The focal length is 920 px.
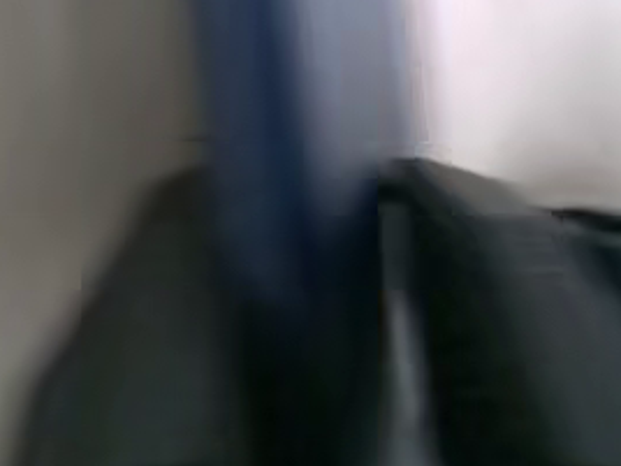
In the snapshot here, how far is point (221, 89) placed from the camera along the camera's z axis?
0.235 ft

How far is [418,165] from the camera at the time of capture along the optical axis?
94mm

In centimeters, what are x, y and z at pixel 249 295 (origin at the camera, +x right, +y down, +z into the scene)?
(-0.5, 0.5, 7.2)

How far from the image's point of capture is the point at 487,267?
7.4 cm

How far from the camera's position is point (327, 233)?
0.258ft

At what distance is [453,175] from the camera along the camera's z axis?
0.300ft

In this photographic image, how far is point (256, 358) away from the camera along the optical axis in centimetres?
7.4

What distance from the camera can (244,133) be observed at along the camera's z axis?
0.072m

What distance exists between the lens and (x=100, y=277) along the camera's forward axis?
76mm

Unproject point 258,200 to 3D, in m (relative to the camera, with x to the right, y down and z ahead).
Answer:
(-0.004, -0.003, 0.073)

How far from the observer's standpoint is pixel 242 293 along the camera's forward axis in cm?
7.2
